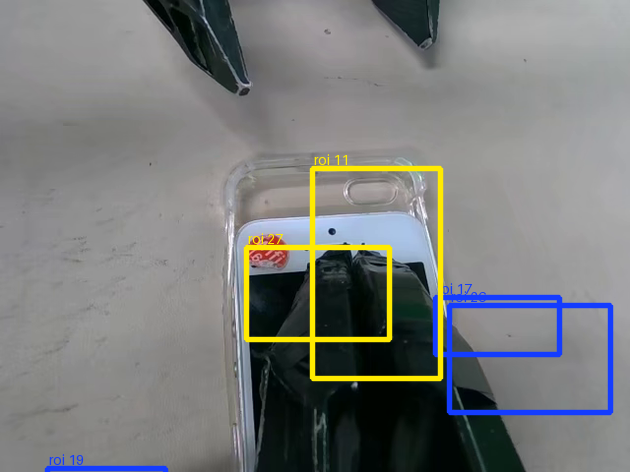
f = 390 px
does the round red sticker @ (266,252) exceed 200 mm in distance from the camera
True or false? false
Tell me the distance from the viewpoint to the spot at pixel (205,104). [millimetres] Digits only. 117
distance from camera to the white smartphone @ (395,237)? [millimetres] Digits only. 109
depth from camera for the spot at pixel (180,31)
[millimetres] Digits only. 104
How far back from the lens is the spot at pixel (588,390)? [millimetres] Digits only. 107
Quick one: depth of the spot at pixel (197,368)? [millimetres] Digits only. 97
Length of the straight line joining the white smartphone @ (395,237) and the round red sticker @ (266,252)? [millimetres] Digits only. 36
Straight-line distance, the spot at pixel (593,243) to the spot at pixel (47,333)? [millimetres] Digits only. 157
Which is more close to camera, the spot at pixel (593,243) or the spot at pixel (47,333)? spot at pixel (47,333)
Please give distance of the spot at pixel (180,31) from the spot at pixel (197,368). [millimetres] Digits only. 89
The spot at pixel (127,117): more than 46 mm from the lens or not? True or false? true
